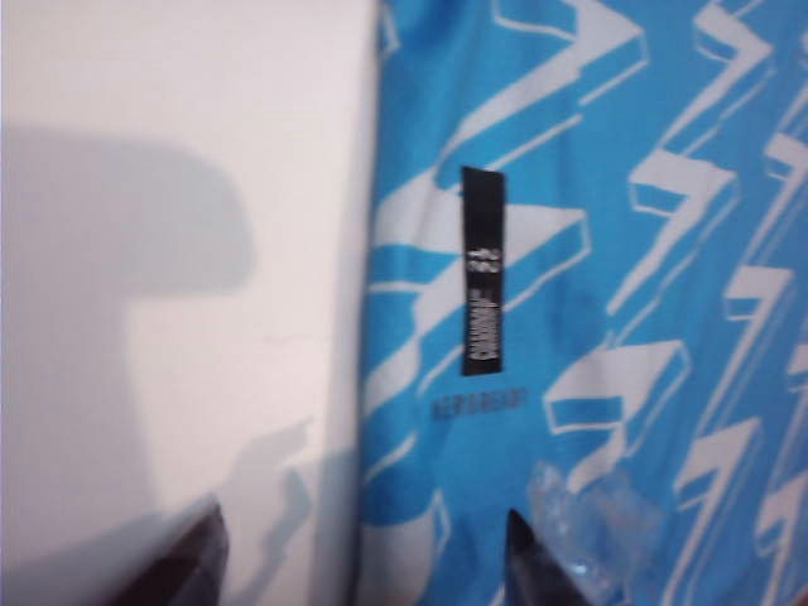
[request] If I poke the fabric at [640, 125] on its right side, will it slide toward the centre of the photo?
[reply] Yes.
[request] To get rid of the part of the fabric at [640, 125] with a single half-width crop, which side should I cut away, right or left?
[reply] Right.
